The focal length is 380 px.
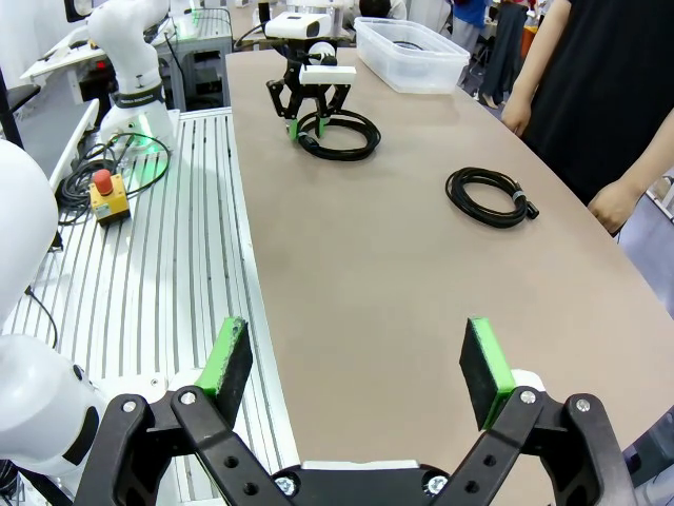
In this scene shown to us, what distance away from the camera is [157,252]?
2.106 feet

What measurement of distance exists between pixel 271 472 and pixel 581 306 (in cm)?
46.3

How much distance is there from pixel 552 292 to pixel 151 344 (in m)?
0.579

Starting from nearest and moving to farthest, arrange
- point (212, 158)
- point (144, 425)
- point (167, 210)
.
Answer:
point (144, 425), point (167, 210), point (212, 158)

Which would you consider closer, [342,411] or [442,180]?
[342,411]

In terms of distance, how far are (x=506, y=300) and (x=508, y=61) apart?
323.5 centimetres

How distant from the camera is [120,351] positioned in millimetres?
504

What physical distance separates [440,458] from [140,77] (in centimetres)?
94.3

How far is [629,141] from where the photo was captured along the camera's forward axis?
609 mm

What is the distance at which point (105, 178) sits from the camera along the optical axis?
62.2 centimetres

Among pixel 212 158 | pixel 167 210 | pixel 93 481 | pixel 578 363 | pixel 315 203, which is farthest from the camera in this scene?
pixel 212 158

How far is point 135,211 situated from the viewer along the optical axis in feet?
2.330

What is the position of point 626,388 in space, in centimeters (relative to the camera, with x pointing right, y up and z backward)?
(36.0, -15.7, -36.1)

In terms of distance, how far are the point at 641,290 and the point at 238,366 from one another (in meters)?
0.632

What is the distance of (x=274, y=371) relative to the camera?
1.682ft

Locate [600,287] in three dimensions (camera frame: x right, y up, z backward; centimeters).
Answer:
(39.0, -3.6, -47.1)

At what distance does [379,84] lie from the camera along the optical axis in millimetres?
858

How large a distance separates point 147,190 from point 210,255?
26.8cm

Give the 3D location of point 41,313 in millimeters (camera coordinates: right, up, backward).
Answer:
(-523, -89, -523)

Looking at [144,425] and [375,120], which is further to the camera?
[375,120]

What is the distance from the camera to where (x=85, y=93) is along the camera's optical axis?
1758 millimetres

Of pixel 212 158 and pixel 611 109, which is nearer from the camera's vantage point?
pixel 611 109

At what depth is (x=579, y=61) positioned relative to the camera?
64.3 centimetres
